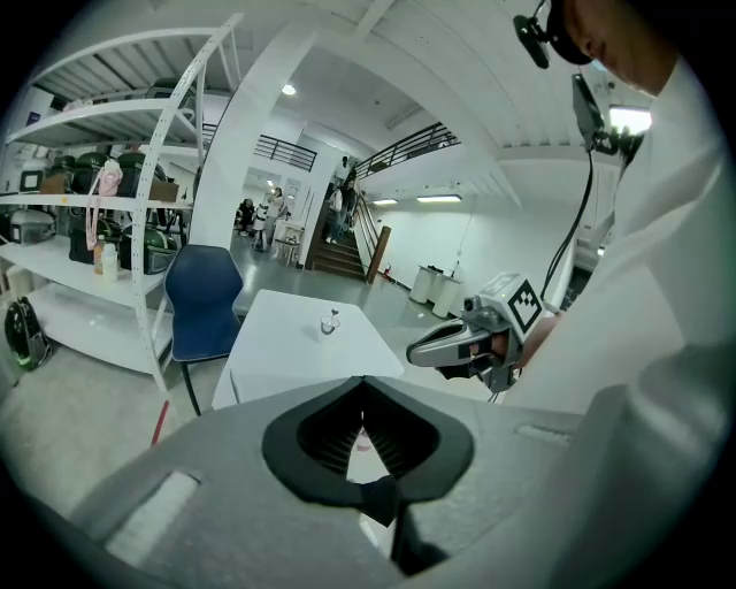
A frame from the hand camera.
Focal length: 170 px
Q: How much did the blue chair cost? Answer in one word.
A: Unknown
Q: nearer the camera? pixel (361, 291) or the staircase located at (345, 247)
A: pixel (361, 291)
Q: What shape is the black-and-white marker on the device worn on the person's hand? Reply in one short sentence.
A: The marker is square.
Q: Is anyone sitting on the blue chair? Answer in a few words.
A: No, it's empty.
